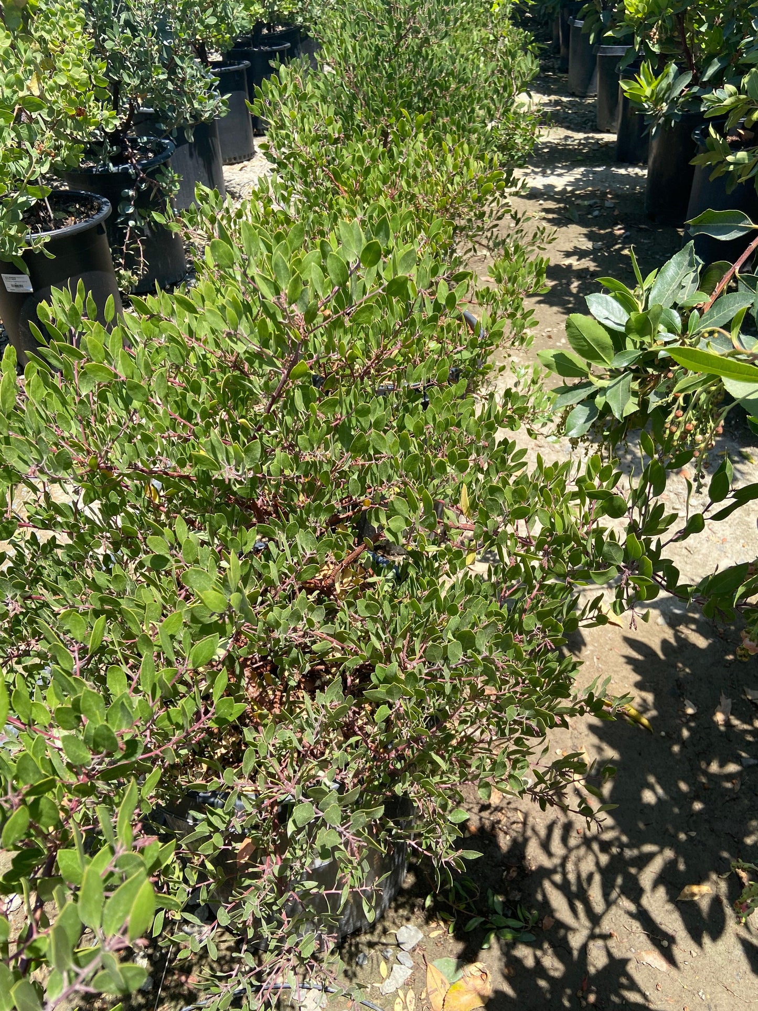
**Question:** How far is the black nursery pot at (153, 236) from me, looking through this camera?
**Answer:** ~259.0 cm

